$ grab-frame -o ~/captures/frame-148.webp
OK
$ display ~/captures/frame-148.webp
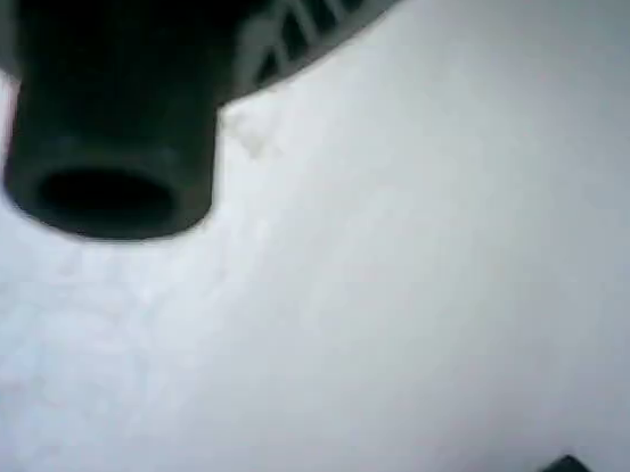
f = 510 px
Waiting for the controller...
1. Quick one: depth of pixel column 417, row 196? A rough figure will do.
About 250 mm
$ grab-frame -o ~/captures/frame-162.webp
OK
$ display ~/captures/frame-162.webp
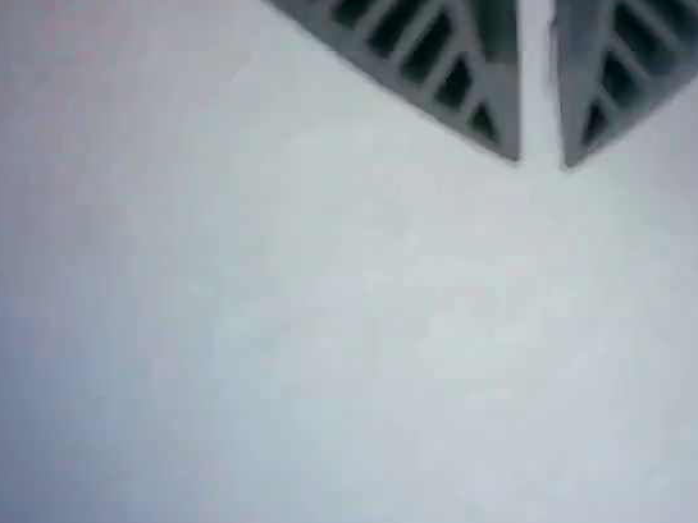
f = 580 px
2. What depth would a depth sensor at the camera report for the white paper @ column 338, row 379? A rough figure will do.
About 162 mm
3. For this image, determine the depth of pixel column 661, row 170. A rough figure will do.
About 178 mm
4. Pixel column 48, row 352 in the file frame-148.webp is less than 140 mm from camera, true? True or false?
False
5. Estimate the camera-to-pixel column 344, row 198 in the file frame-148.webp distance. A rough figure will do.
About 249 mm
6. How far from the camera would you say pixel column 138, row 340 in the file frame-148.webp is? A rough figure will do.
About 253 mm
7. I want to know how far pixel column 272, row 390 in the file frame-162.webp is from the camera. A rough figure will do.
About 163 mm
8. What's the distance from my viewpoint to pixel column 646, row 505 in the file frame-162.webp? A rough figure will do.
About 140 mm
